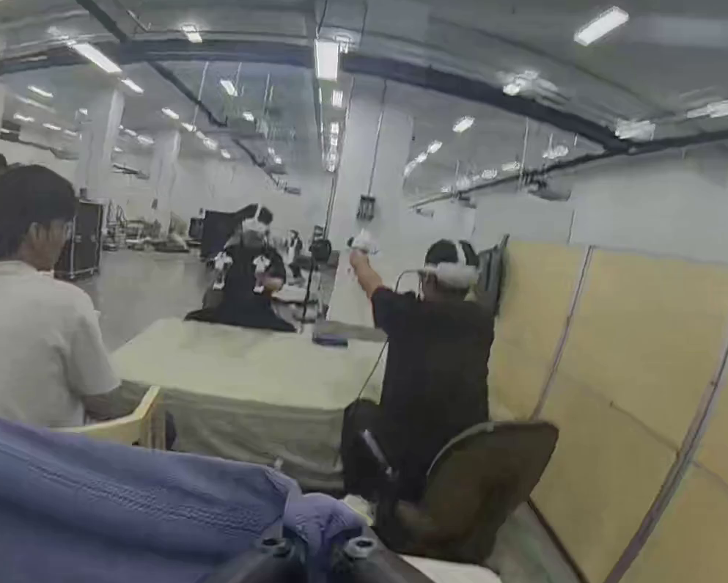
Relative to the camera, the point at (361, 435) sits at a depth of 1.36 m.
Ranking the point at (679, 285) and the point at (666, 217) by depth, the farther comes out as the point at (666, 217).
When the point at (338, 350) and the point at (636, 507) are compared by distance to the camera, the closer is the point at (636, 507).
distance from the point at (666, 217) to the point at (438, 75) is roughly 4.67 m
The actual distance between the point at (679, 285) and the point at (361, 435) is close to 1.32 m.
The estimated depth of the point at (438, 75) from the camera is 5.36 m.
